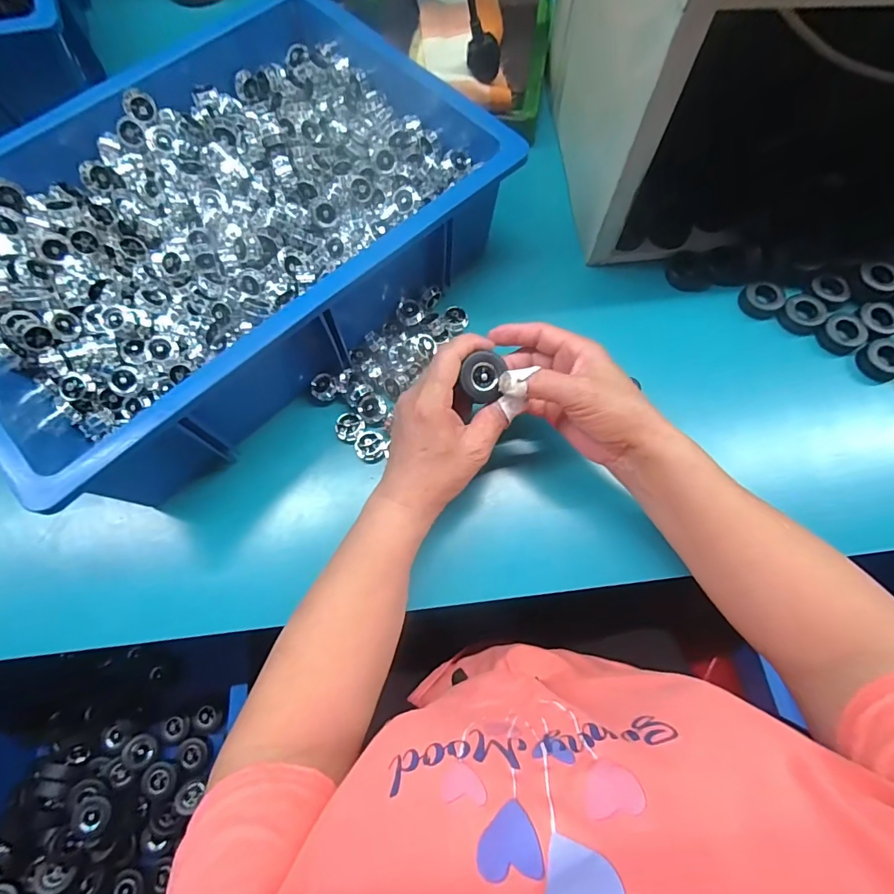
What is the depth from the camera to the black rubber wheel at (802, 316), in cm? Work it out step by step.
Opposite edges: (786, 300), (822, 324)
True size across the line of sight ≈ 4.2 cm
Size in pixels = √((822 − 786)² + (324 − 300)²) = 43 px
Focal length ≈ 460 px
Distance from the camera = focal length × true size / size in pixels = 460 × 4.2 / 43 = 44.9 cm
